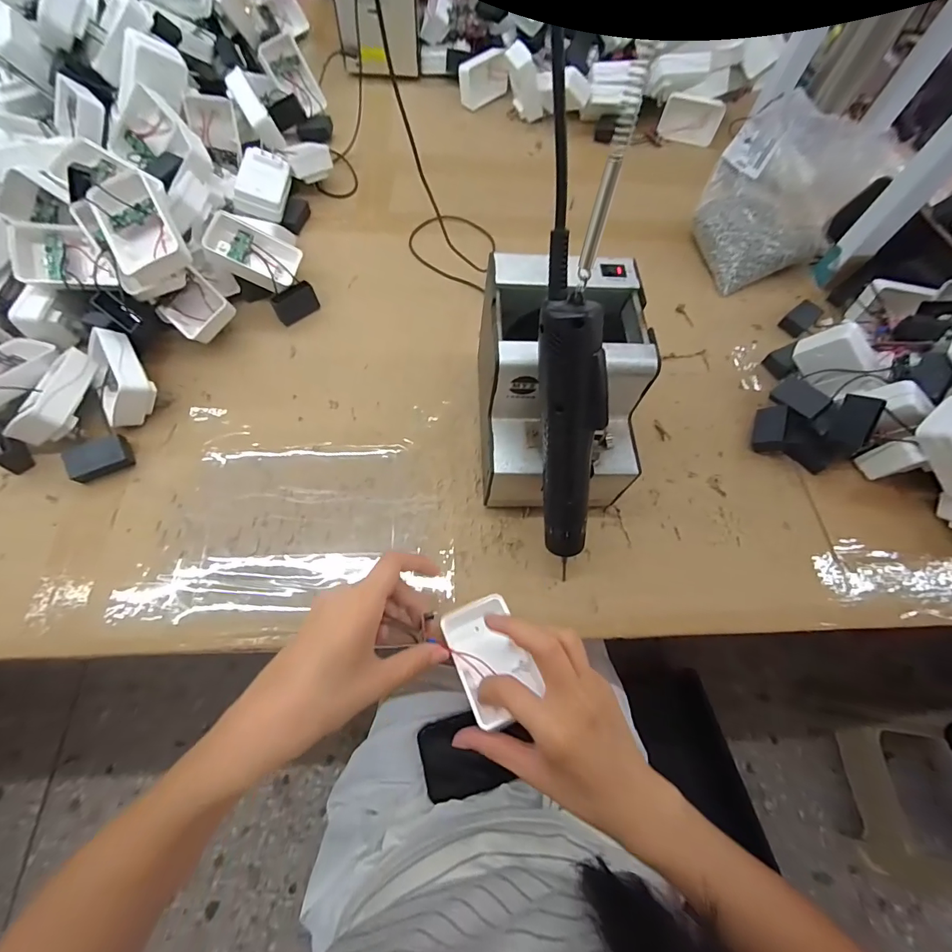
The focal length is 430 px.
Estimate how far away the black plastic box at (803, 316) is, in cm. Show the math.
Edges: (786, 334), (816, 304)
Actual size ~ 5.3 cm
Apparent size = sqrt((816 - 786)**2 + (334 - 304)**2) = 42 px
Distance = focal length * actual size / apparent size = 430 * 5.3 / 42 = 54.3 cm
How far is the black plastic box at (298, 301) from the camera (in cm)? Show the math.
Edges: (276, 314), (315, 292)
Actual size ~ 5.2 cm
Apparent size = sqrt((315 - 276)**2 + (314 - 292)**2) = 45 px
Distance = focal length * actual size / apparent size = 430 * 5.2 / 45 = 49.7 cm
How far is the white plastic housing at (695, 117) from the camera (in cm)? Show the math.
Edges: (661, 114), (719, 126)
Actual size ~ 9.6 cm
Apparent size = sqrt((719 - 661)**2 + (126 - 114)**2) = 59 px
Distance = focal length * actual size / apparent size = 430 * 9.6 / 59 = 70.0 cm
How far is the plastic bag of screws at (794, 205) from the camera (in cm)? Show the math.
Edges: (861, 122), (717, 290)
Actual size ~ 28.1 cm
Apparent size = sqrt((861 - 717)**2 + (290 - 122)**2) = 221 px
Distance = focal length * actual size / apparent size = 430 * 28.1 / 221 = 54.7 cm
